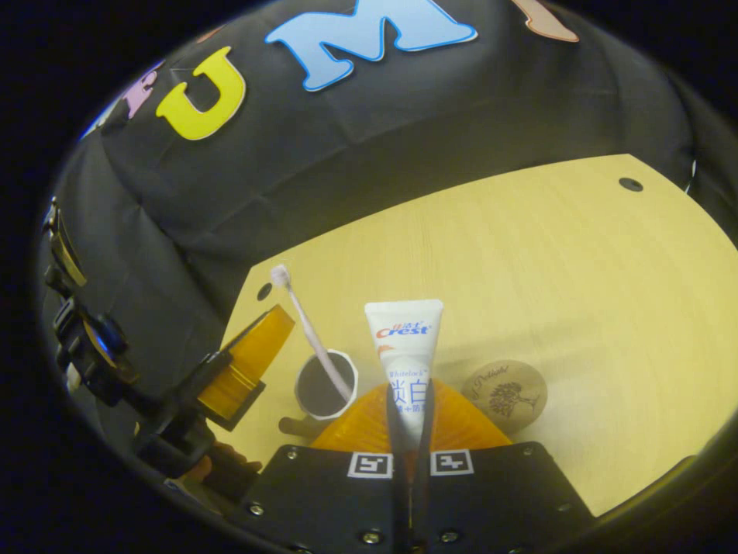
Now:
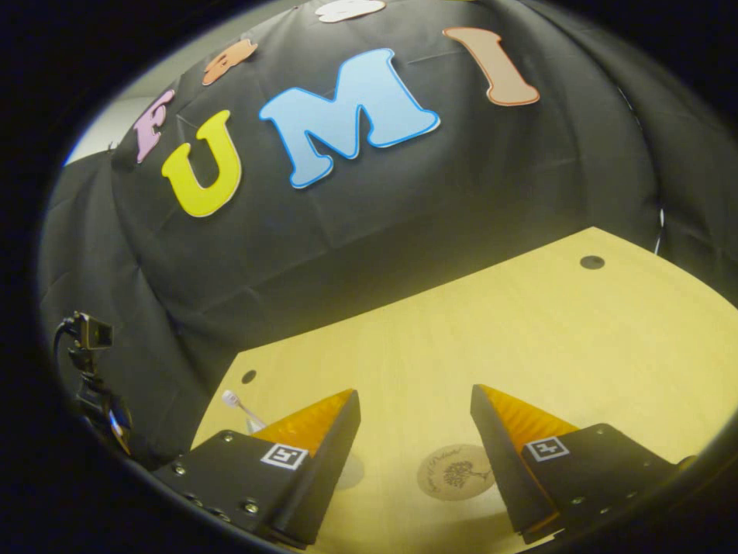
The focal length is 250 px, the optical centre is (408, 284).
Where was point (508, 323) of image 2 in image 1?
[548, 231]
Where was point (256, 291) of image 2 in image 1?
[268, 200]
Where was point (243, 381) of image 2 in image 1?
[259, 297]
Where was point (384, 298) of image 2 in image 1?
[409, 198]
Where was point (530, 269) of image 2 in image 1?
[567, 181]
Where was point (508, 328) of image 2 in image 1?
[548, 235]
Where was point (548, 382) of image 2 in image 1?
[590, 296]
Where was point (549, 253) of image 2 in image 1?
[585, 169]
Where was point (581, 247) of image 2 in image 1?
[619, 169]
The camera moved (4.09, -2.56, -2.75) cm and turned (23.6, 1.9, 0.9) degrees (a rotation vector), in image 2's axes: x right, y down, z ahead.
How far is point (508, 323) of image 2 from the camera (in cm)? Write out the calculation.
In image 1: (548, 231)
Lens distortion: too large to triangulate
Estimated depth ≈ 37.4 cm
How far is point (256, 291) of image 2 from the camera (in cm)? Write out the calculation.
In image 1: (268, 200)
Lens distortion: too large to triangulate
Estimated depth ≈ 58.7 cm
